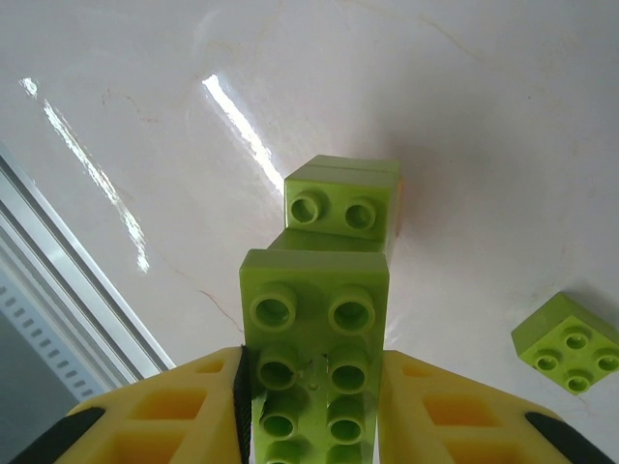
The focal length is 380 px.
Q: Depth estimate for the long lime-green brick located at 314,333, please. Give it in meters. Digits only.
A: 0.084
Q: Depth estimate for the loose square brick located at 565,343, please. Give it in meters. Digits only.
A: 0.161
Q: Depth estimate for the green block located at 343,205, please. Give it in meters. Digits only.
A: 0.109
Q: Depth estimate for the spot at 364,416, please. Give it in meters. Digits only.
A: 0.087
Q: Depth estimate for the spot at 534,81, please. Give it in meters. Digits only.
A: 0.149
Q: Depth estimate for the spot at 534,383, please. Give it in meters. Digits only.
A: 0.197
